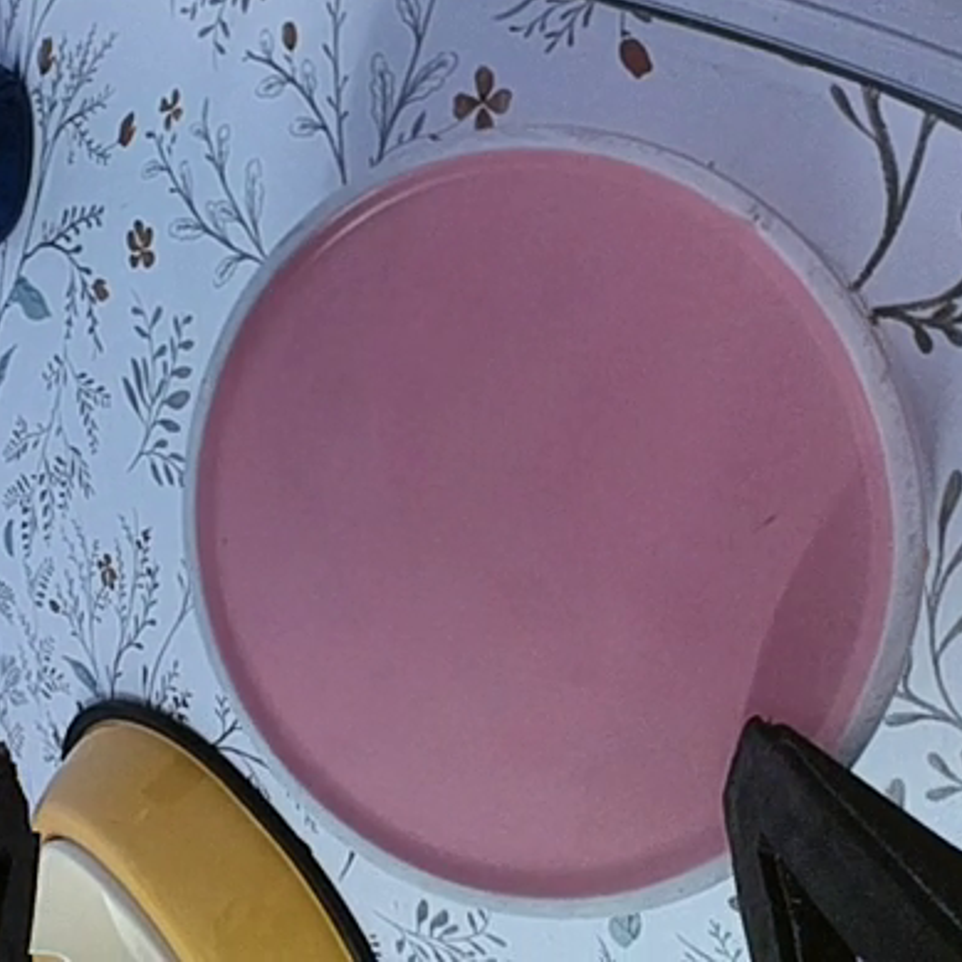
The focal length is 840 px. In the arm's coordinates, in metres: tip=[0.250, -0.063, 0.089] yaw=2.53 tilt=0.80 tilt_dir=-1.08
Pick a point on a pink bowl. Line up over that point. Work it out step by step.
Pink bowl: pixel (552, 498)
Going straight down, the gripper lands at: (525, 699)
Gap right in the picture ≈ 0.000 m
Gap up in the picture ≈ 0.030 m
Picture right, in the arm's axes = (cos(yaw), sin(yaw)) = (cos(2.53), sin(2.53)) = (-0.819, 0.574)
Picture up, in the arm's axes = (-sin(yaw), cos(yaw)) = (-0.574, -0.819)
Move = gap right · picture right + gap up · picture up = 0.000 · (-0.819, 0.574) + 0.030 · (-0.574, -0.819) = (-0.017, -0.025) m
Goal = tip + move = (0.250, -0.063) + (-0.017, -0.025) = (0.233, -0.088) m
Length of the move = √((-0.017)² + (-0.025)²) = 0.030 m
Already lined up (within 0.02 m)? 0.030 ≥ 0.02, so no
